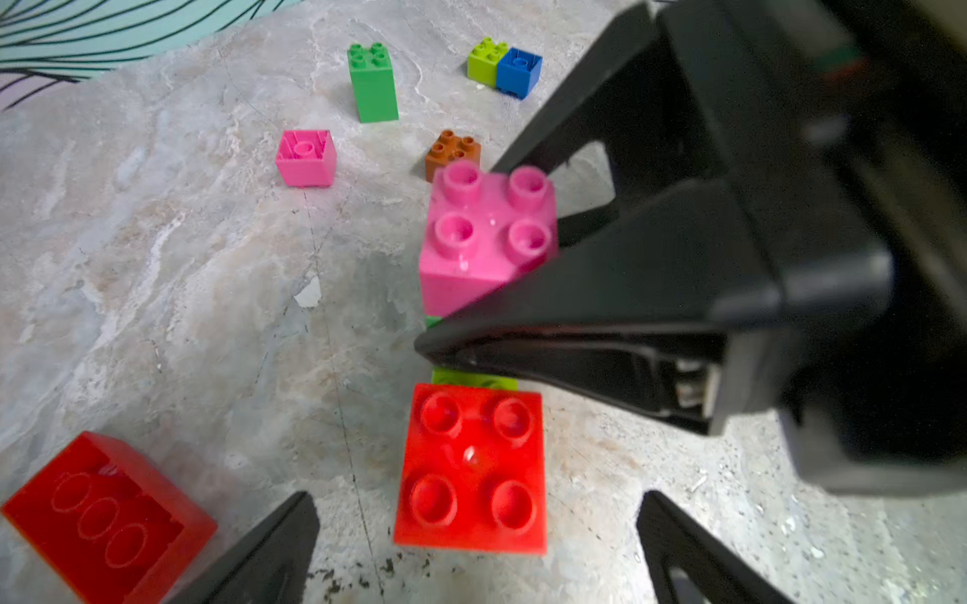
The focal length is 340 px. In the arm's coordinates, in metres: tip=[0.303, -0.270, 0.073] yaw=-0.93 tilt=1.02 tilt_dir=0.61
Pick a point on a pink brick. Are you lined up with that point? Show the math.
Pink brick: at (491, 223)
Where the gripper would land if lowered vertically: (477, 500)
Gap right in the picture: about 0.002 m
Gap up in the picture: about 0.052 m
Picture right, in the arm's axes = (cos(yaw), sin(yaw)) = (cos(-0.93), sin(-0.93)) = (0.598, -0.802)
Picture up, in the arm's axes = (-sin(yaw), cos(yaw)) = (0.802, 0.598)
Move = gap right * picture right + gap up * picture up = 0.002 * (0.598, -0.802) + 0.052 * (0.802, 0.598) = (0.043, 0.029) m
Goal = tip + move = (0.303, -0.270) + (0.043, 0.029) = (0.346, -0.241) m
Distance to move = sqrt(0.043^2 + 0.029^2) = 0.052 m
Lined up (within 0.02 m)? 0.052 >= 0.02, so no
